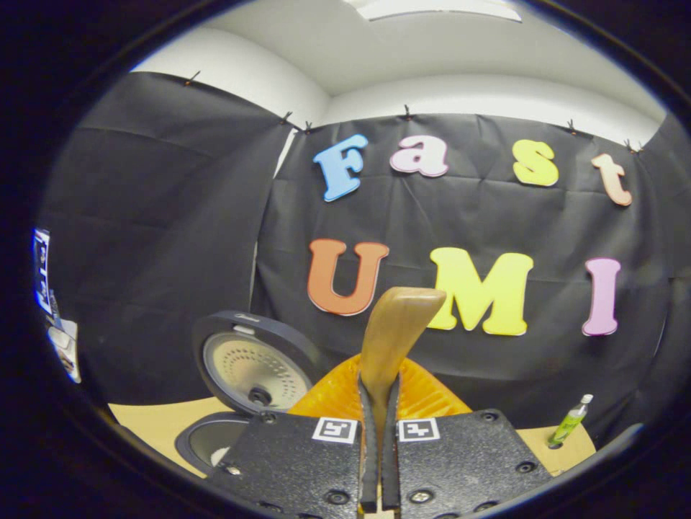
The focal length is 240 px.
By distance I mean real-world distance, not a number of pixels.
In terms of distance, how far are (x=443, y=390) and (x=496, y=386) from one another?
72.3cm

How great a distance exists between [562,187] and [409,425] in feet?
3.24

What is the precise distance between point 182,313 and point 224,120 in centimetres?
105.5

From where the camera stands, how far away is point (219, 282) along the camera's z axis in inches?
36.82

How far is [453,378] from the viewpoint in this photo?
599 millimetres

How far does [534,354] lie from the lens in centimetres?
48.4

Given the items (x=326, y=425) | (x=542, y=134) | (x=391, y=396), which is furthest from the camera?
(x=542, y=134)

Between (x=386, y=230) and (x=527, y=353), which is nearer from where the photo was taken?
(x=527, y=353)

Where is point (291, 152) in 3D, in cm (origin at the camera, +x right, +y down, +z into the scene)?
(-31.3, -65.4, 110.7)

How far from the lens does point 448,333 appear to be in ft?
2.14

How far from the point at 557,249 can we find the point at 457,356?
1.772 ft

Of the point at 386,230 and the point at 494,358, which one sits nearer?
the point at 494,358

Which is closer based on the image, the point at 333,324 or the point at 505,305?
the point at 505,305

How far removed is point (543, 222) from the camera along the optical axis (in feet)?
1.85

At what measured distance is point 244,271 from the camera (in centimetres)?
93.3

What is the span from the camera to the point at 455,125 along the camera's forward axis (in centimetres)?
77.5

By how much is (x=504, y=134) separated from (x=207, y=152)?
4.364 ft

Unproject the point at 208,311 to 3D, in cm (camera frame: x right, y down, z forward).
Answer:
(-62.9, 25.3, 88.5)

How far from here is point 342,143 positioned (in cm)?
100.3

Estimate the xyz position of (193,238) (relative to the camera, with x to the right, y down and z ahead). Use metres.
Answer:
(-0.667, -0.107, 0.844)

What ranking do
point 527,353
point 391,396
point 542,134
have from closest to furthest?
point 391,396 → point 527,353 → point 542,134

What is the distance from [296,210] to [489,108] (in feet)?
3.72

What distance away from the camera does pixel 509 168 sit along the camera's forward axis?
645 mm
